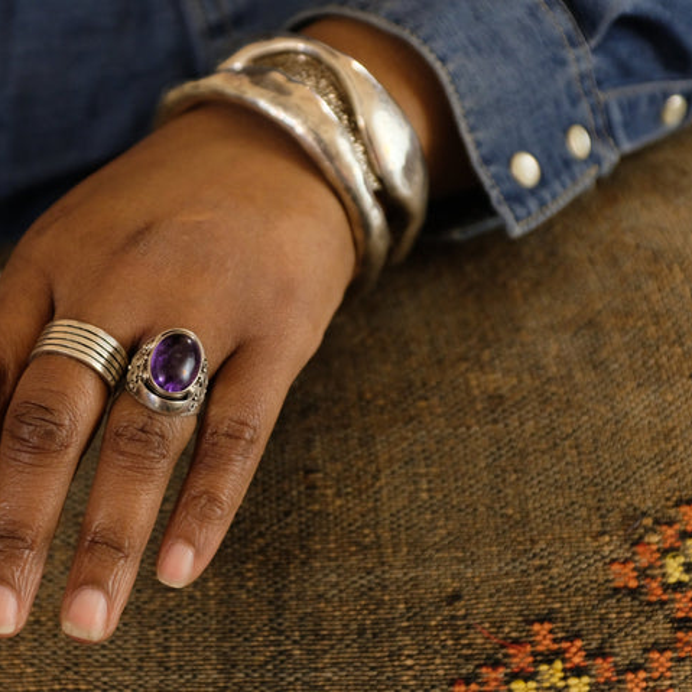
1. How long do you think the stacked silver band ring at pixel (x=84, y=348) is?
0.8 inches
2. What's the camera depth reading for the hammered silver bangle at pixel (x=330, y=132)?
(A) 12.8 inches
(B) 20.1 inches
(A) 12.8 inches
3. Depth to the stacked silver band ring at pixel (x=84, y=348), please.
(A) 11.5 inches
(B) 7.6 inches
(A) 11.5 inches
